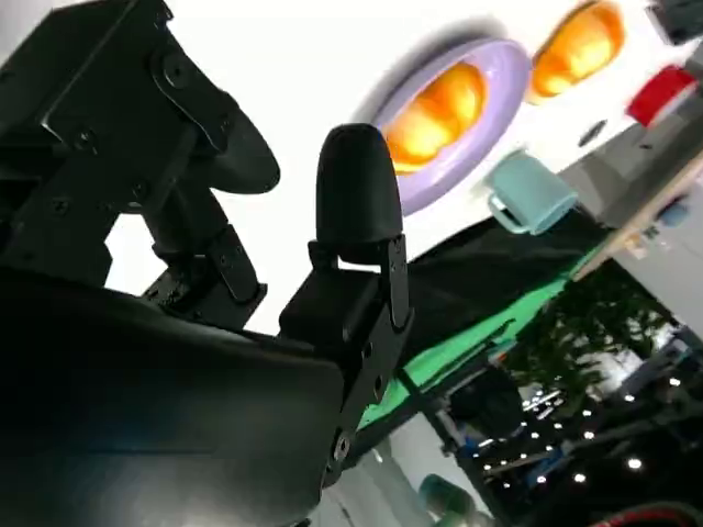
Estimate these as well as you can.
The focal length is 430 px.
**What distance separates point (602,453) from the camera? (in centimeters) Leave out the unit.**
494.6

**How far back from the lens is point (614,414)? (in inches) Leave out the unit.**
185.7

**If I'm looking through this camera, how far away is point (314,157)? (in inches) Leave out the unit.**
13.1

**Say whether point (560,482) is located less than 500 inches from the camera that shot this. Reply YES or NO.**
YES.

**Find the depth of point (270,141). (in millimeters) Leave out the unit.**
291

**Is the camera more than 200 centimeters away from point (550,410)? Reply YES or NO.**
YES.

